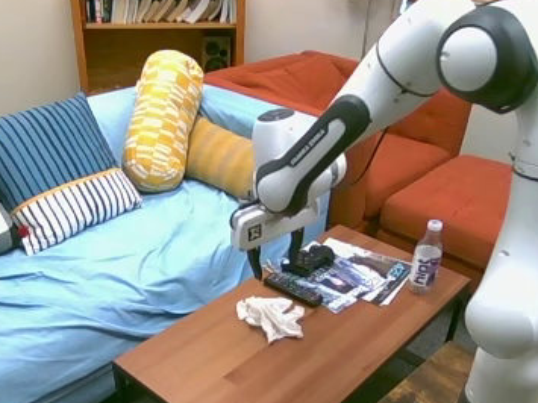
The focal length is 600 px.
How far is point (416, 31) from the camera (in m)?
0.76
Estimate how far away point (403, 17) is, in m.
0.77
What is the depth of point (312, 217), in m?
1.23
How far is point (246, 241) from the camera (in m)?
1.16
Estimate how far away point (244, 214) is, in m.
1.14
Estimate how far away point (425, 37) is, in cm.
75.4
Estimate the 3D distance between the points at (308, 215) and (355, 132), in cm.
36.8
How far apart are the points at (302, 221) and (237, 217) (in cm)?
15.7
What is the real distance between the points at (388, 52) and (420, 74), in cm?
5.2
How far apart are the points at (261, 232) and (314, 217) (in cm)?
13.2
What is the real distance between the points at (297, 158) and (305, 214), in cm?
29.3
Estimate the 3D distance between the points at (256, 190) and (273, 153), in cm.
10.0
